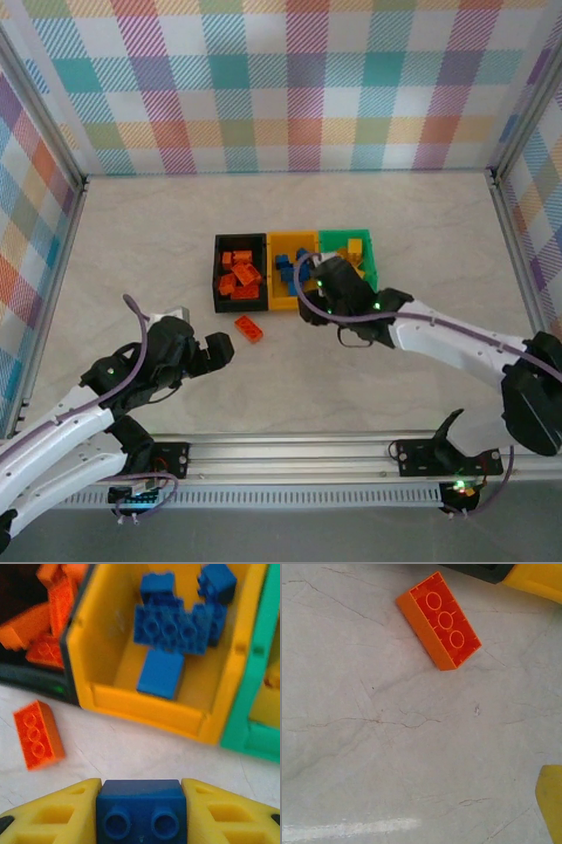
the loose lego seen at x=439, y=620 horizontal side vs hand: Right
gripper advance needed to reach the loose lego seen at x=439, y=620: 5 in
